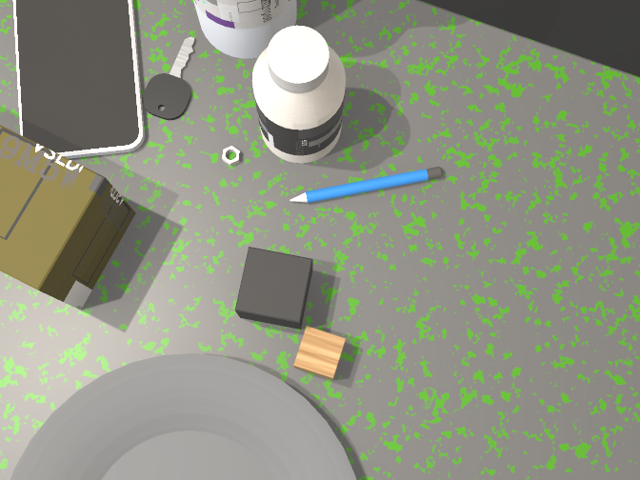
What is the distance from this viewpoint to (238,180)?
0.496 meters

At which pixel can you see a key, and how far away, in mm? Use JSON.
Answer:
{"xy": [170, 88], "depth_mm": 504}

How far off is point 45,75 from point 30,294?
0.129 m

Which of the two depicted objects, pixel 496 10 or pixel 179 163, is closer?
pixel 179 163

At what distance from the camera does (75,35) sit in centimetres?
50.5

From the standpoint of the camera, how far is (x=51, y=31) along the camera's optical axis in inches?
19.90

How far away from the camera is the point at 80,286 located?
459 mm

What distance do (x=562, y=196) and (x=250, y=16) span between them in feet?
0.685

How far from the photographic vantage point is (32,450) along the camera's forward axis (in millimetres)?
448

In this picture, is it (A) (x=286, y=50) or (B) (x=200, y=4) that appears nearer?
(A) (x=286, y=50)

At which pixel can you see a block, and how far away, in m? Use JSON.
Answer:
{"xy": [274, 288], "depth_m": 0.448}

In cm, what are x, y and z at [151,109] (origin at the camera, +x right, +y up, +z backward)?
(-9.9, 7.8, -50.1)

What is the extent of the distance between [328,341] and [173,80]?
0.183 metres

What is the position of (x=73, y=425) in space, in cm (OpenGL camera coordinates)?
(-13.1, -9.9, -45.3)

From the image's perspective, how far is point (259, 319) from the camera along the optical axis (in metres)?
0.467

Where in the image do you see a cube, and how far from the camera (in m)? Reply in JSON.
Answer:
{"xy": [319, 352], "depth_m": 0.453}

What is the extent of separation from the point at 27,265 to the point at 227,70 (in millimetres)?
176

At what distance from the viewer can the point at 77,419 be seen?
0.454 m

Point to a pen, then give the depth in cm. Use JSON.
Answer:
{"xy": [370, 185], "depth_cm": 48.9}

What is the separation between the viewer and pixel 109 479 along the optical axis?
457 millimetres
